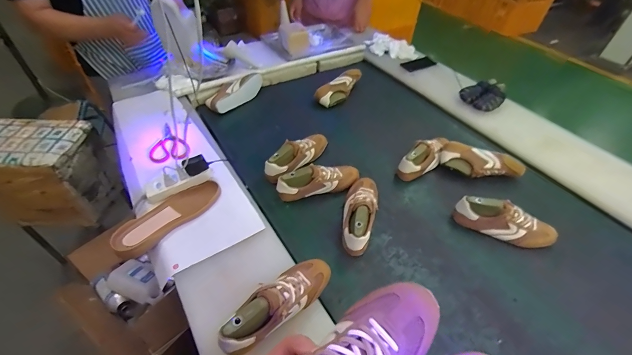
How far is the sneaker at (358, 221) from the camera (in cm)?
81.5
